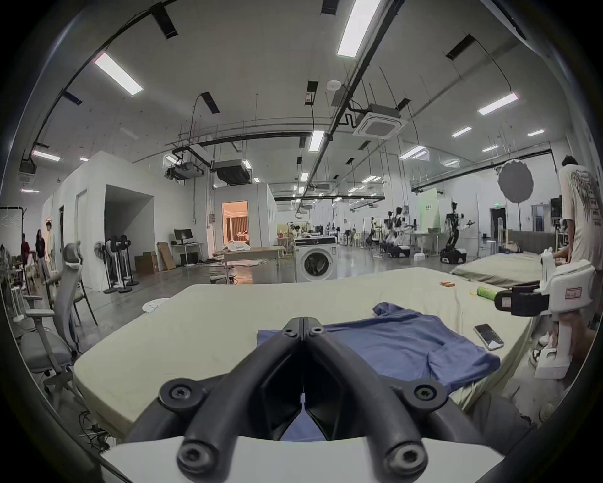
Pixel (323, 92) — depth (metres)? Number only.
4.35
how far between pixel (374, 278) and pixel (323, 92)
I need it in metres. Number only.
5.93
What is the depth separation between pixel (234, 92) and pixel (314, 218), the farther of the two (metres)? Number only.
5.08
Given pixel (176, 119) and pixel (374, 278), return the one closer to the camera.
pixel (374, 278)
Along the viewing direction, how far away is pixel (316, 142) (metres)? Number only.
4.55
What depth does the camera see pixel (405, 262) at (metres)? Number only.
4.30
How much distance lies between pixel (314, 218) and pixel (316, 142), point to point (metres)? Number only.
4.77
